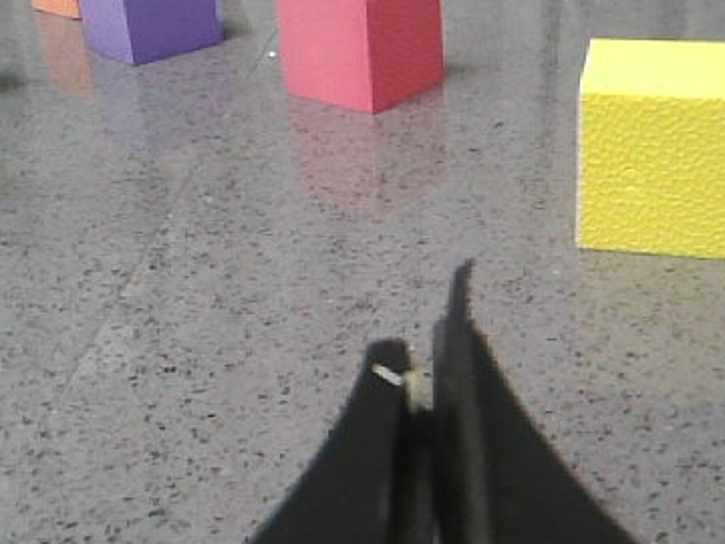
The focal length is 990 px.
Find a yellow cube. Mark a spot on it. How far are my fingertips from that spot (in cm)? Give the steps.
Where the fingertips would meet: pixel (436, 412), depth ~ 11.7 cm
Yellow cube: pixel (669, 111), depth ~ 32.5 cm
Forward = object depth - fingertip depth = 32.5 - 11.7 = 20.8 cm
Right of the fingertips ~ 8.2 cm
Down from the fingertips ~ -4.1 cm
Total distance = sqrt(forward**2 + right**2 + down**2) = sqrt(20.8**2 + 8.2**2 + (-4.1)**2) = 22.7 cm
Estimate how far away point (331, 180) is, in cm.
41.9
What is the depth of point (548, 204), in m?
0.387
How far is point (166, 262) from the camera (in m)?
0.358
